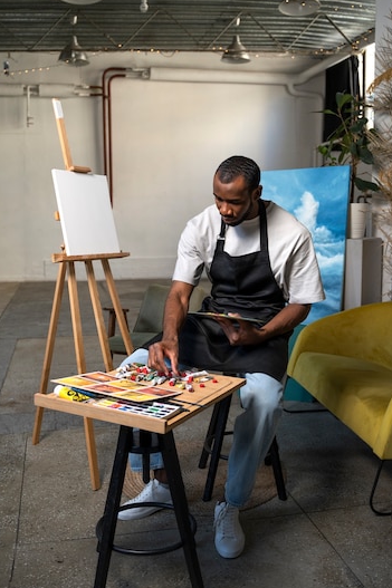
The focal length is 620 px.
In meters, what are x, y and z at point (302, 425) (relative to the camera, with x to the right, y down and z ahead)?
(0.56, 0.69, 3.31)

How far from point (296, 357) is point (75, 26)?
6236 mm

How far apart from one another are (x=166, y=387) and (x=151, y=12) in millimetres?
6567

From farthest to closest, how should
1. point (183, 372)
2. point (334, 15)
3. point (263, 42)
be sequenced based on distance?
point (263, 42) > point (334, 15) > point (183, 372)

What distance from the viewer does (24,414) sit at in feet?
11.5

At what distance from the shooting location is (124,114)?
9074 mm

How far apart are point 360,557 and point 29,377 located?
2.75 metres

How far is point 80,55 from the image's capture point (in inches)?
312

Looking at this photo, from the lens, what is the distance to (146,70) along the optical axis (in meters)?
9.02

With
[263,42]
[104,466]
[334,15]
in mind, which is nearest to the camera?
[104,466]

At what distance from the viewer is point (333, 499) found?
2513 millimetres

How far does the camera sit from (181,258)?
7.97 ft

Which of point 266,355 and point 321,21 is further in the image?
point 321,21

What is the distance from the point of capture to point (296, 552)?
213cm

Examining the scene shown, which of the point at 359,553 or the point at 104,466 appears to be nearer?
the point at 359,553

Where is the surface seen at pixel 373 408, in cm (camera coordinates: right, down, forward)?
(66, 43, 236)

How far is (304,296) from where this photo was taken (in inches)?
90.9

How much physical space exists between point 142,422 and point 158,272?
795 cm

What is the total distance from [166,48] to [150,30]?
676 millimetres

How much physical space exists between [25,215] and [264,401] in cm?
771

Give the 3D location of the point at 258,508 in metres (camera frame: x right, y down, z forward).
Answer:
(0.24, 0.83, 2.45)

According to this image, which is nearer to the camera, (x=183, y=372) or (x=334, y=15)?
(x=183, y=372)

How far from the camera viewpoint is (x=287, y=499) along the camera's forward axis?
8.25 feet
